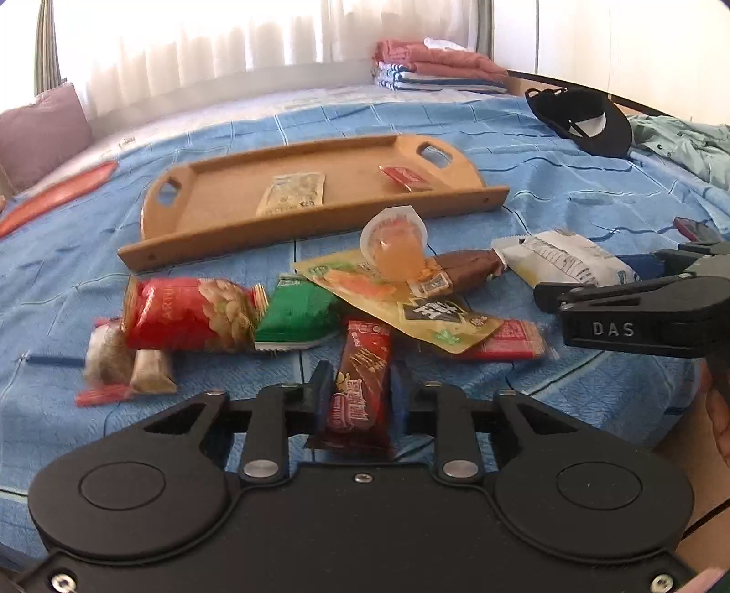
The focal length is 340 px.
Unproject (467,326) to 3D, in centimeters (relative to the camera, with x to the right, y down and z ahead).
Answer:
(5.4, 2.1, 17.3)

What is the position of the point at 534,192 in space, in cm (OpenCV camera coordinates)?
(19.6, -11.0, 34.7)

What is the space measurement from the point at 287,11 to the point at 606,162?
59.59 inches

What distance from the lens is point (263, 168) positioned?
42.9 cm

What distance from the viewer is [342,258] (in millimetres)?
240

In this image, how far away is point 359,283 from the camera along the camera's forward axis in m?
0.210

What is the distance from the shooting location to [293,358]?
177 millimetres

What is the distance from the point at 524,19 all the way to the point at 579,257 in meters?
1.553

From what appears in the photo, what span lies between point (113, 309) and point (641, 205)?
2.030 feet

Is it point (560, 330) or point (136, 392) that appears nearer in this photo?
point (136, 392)

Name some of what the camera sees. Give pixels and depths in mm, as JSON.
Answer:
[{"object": "brown snack bar", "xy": [363, 379], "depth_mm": 140}, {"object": "jelly cup", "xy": [397, 253], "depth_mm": 221}]

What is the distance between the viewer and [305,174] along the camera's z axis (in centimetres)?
39.2

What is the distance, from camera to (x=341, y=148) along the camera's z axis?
1.587ft

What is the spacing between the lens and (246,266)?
9.97 inches

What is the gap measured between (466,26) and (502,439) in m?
2.086

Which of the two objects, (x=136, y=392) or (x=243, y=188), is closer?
(x=136, y=392)

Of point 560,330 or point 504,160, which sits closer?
point 560,330

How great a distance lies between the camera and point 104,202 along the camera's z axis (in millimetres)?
412
